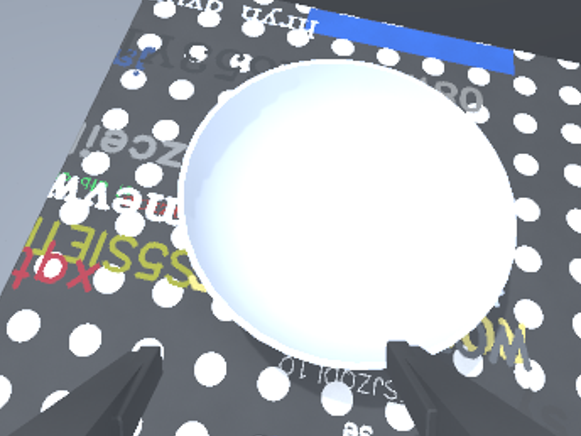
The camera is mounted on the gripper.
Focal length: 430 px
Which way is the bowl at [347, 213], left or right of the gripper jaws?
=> That's right.
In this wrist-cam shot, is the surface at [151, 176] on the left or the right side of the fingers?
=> It's left for the surface at [151, 176].
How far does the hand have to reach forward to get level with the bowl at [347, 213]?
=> 13.6cm in the pointing direction.
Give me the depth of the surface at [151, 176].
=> Approximately 27.5cm.
